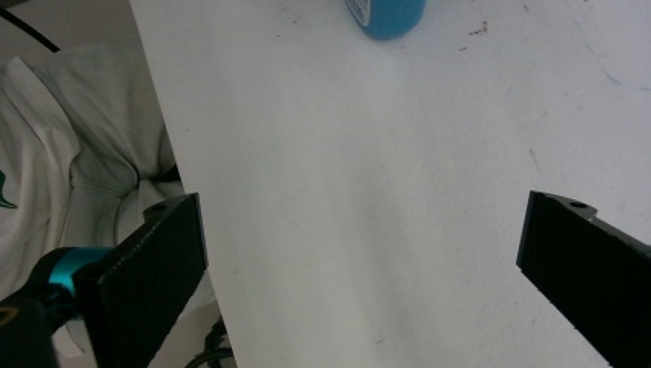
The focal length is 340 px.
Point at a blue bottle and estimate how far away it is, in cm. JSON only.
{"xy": [386, 17], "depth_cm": 21.5}
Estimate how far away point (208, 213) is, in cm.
24.7
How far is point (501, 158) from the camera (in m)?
0.224
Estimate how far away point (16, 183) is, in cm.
32.4
